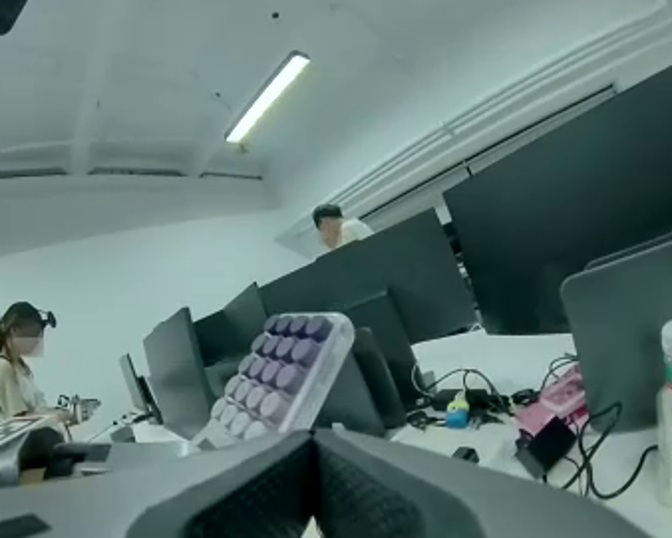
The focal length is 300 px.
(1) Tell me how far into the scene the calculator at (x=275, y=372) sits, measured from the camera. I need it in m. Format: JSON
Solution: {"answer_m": 0.18}
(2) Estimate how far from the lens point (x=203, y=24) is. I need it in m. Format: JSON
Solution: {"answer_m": 2.01}
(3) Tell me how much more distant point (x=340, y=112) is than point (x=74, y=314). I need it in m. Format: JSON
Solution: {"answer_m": 1.33}
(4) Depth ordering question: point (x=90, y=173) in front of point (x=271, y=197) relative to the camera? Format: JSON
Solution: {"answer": true}
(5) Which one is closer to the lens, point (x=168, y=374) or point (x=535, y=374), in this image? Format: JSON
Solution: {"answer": "point (x=535, y=374)"}
